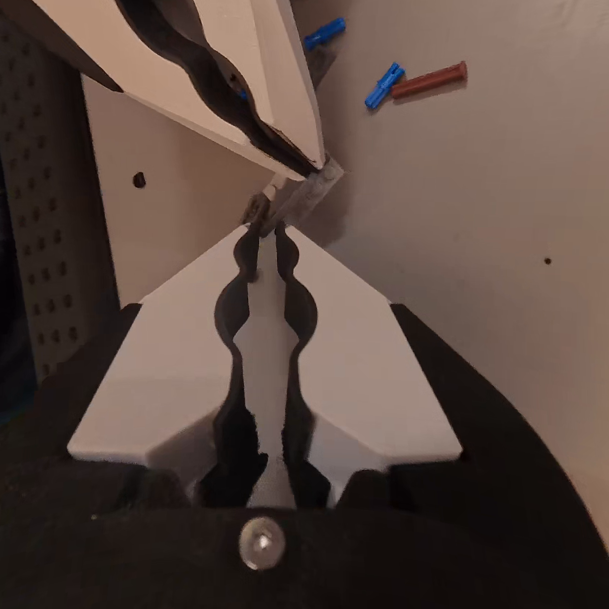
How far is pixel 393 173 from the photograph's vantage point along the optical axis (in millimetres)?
143

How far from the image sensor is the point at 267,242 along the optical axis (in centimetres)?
17.9

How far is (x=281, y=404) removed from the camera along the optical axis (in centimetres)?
18.8

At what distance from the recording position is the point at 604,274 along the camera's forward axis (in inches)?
4.64

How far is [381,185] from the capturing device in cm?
14.6

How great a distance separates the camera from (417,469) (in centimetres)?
6.7

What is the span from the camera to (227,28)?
0.097 meters

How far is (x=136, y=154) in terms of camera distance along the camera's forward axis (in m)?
0.219

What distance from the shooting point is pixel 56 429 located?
0.065 m

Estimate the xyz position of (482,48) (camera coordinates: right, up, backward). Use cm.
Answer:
(5.4, 8.0, -12.2)

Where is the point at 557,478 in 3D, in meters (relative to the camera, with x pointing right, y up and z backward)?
(0.037, -0.025, -0.068)

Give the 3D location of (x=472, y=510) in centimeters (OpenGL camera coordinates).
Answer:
(2.3, -2.8, -6.2)
